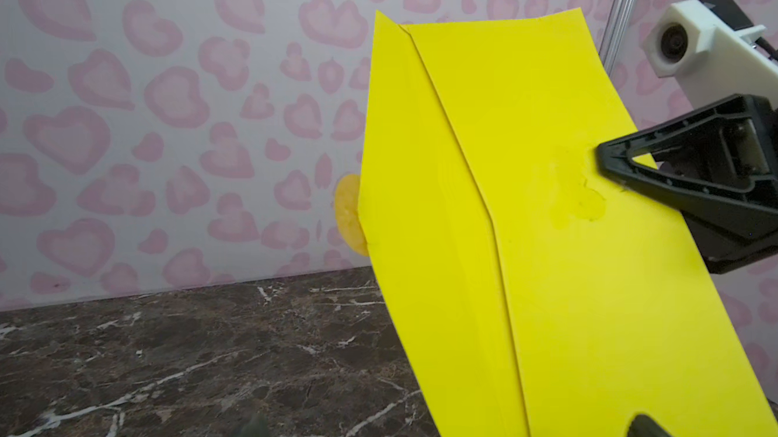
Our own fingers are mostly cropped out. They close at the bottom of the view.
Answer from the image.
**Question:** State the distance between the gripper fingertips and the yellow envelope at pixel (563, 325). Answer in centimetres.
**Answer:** approximately 6.8 cm

